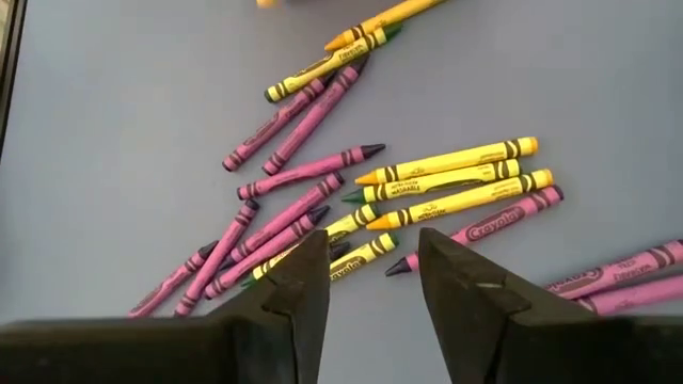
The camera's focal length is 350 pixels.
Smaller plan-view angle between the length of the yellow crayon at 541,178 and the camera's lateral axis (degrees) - 14 degrees
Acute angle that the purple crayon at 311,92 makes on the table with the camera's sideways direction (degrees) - 37 degrees
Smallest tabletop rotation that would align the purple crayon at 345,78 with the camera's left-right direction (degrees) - 47 degrees
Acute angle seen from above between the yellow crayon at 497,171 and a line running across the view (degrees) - 8 degrees
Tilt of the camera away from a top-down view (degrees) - 19 degrees
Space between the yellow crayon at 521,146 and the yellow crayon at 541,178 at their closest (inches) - 0.4 in
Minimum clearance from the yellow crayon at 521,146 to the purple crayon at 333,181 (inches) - 0.3 in
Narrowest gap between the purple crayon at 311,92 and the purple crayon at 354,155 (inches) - 0.5 in
